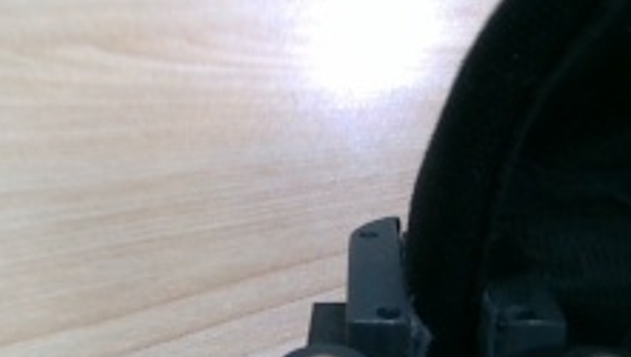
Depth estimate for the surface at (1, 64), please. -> Approximately 20.7 cm.
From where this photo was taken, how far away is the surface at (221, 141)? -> Approximately 20.0 cm.
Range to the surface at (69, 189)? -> Approximately 17.8 cm.
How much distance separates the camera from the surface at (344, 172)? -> Approximately 19.9 cm.
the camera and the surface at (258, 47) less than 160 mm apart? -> No.
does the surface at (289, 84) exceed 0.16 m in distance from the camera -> Yes.
